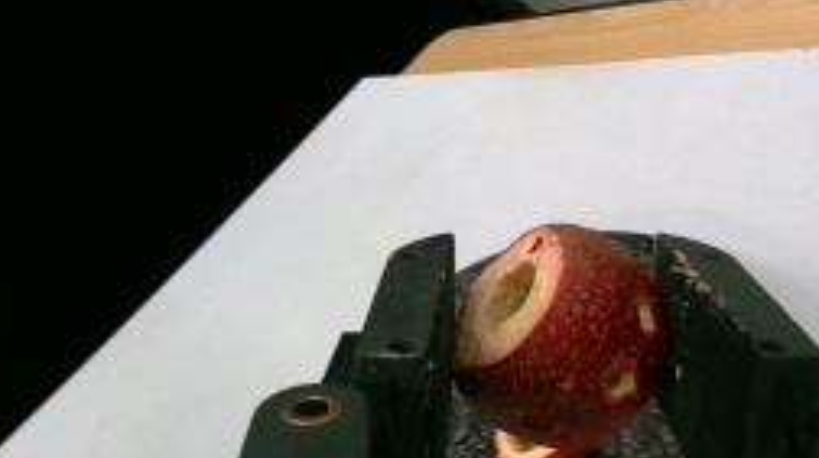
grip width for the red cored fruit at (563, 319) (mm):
28
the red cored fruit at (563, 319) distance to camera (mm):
88
